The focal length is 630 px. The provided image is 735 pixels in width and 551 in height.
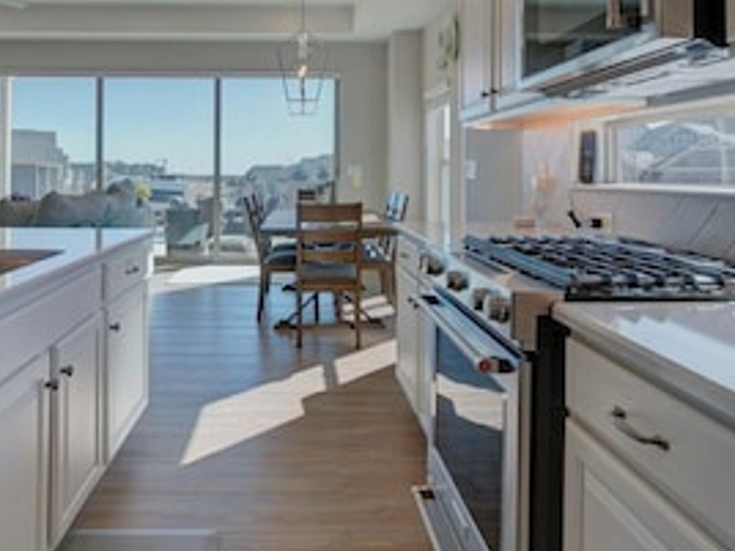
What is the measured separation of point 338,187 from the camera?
724 cm

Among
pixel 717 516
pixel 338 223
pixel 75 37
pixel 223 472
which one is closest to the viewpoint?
pixel 717 516

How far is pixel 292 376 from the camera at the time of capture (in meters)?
3.79

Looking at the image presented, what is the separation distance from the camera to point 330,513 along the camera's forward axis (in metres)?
2.38

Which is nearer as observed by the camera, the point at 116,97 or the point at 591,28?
the point at 591,28

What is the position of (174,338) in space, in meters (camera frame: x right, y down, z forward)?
(-1.39, 0.41, 4.48)

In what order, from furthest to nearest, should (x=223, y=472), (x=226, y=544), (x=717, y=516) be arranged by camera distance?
(x=223, y=472), (x=226, y=544), (x=717, y=516)

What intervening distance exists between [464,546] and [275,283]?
5162 mm

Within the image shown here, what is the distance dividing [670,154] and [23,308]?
198 centimetres

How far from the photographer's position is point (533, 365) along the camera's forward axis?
54.7 inches

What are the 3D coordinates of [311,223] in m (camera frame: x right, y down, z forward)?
(-0.42, -0.39, 4.33)

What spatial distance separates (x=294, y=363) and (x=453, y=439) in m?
2.22

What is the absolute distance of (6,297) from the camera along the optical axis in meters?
1.34

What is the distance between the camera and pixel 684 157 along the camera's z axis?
2.08m

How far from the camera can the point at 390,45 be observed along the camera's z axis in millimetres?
6555

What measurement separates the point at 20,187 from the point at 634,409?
7896 millimetres

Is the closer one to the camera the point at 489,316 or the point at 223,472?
the point at 489,316

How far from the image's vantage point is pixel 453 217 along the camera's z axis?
508 cm

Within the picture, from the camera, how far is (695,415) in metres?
0.97

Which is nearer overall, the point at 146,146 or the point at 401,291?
the point at 401,291

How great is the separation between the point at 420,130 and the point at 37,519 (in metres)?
5.46

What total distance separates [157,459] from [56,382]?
42.3 inches

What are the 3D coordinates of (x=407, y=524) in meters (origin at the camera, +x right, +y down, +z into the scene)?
(0.11, 0.80, 2.34)
